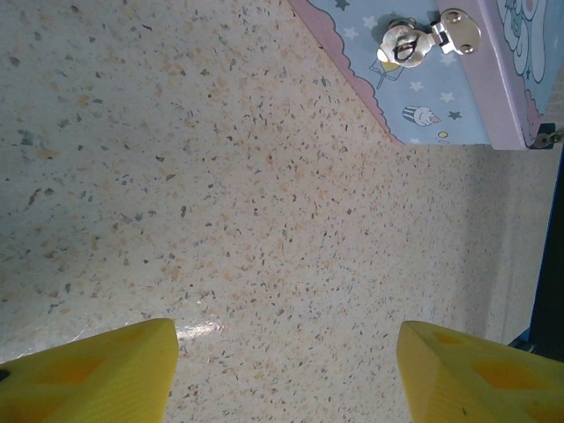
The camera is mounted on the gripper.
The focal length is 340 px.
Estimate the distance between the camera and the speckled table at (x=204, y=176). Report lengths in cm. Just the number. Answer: 13.7
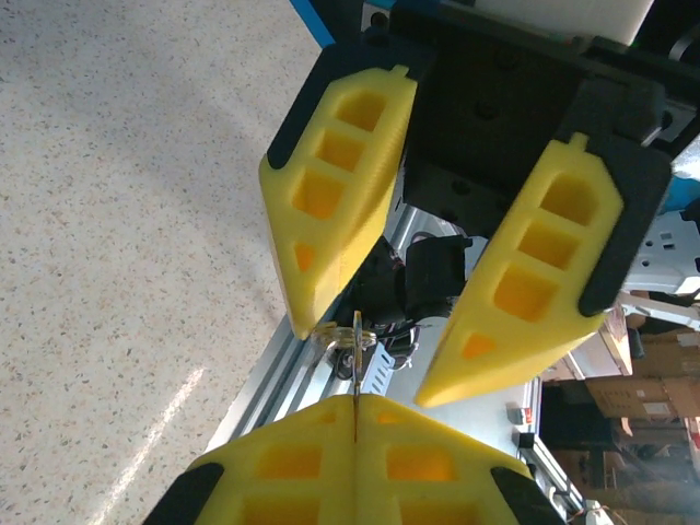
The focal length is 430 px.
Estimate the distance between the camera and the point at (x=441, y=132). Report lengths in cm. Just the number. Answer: 13.1
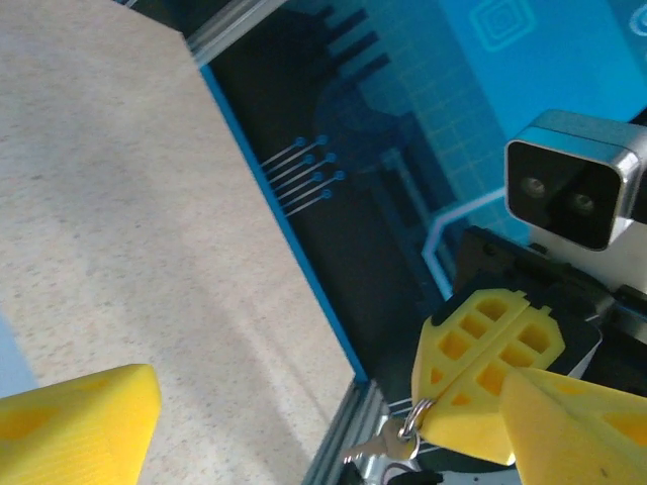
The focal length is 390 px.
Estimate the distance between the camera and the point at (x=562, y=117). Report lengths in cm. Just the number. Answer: 14.3
